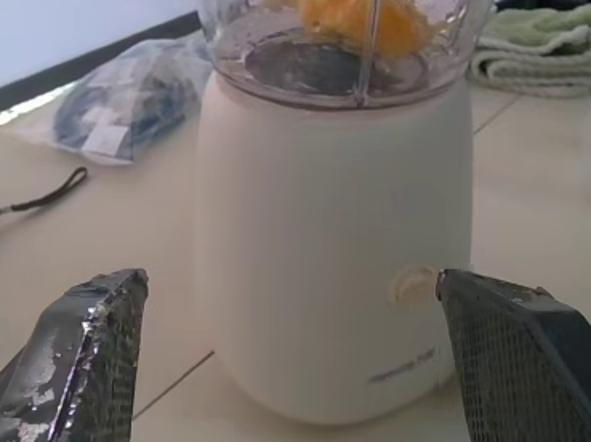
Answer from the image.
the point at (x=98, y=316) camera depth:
2.9 inches
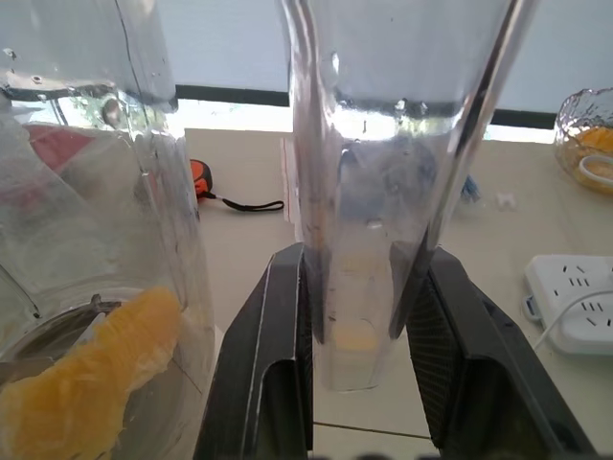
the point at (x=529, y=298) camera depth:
13.3 inches
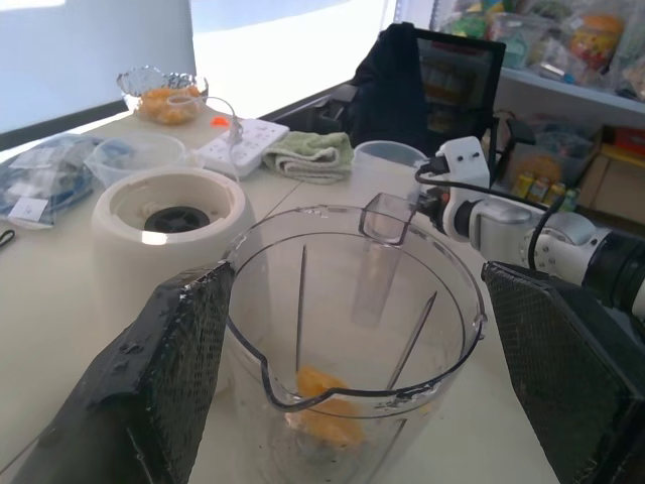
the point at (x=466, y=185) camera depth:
16.1 inches
